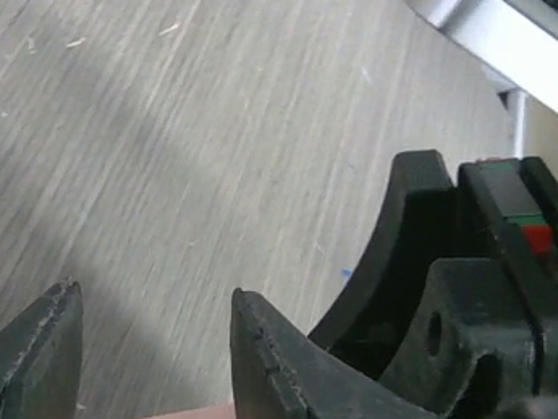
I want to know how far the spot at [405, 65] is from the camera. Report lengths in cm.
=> ~42.3 cm
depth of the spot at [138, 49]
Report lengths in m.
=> ~0.240 m
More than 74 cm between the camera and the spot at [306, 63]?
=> no
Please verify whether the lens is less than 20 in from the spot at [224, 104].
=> yes
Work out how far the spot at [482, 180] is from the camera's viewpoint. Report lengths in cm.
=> ~15.5 cm
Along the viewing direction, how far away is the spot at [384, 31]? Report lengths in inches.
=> ~16.1 in
